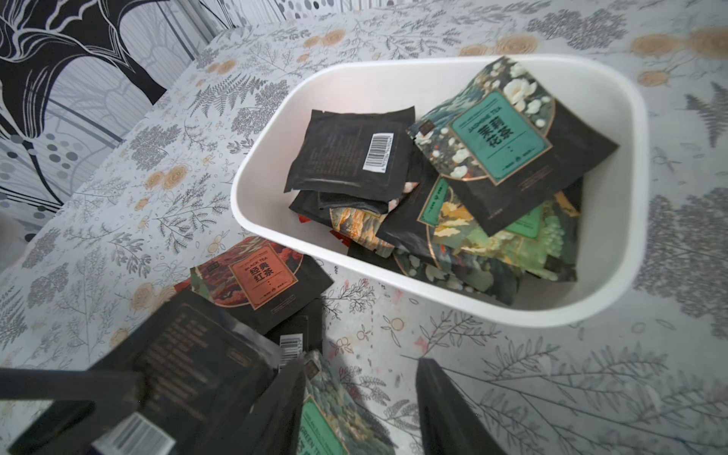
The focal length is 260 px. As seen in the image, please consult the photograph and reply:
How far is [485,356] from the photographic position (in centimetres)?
15.7

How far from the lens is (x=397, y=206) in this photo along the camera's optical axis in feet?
0.569

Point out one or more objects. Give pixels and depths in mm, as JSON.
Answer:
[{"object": "storage box", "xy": [615, 196], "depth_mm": 124}, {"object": "teal jasmine sachet", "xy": [500, 138], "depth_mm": 157}, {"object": "green-labelled sachet", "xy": [327, 424], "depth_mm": 152}, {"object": "red-labelled sachet", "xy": [263, 280], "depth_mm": 208}]

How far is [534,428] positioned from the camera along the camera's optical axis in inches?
5.37

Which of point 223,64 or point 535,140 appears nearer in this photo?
point 535,140

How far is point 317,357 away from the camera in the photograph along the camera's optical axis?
17.3 cm

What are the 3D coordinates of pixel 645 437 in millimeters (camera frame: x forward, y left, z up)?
(123, -138, -95)

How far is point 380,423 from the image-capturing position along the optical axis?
0.158m

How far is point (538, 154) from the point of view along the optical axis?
0.491 ft

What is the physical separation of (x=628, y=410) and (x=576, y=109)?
160 mm

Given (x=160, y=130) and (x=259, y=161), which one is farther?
(x=160, y=130)

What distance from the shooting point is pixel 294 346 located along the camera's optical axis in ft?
0.600

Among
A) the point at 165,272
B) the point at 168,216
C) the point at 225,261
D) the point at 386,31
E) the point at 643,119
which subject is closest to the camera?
the point at 643,119

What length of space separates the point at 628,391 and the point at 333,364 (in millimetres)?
166

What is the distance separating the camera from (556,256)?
14.5 centimetres

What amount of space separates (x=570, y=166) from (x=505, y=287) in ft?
0.239

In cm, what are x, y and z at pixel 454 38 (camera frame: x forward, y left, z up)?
(30.7, -11.4, 21.2)

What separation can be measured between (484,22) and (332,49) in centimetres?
20.8
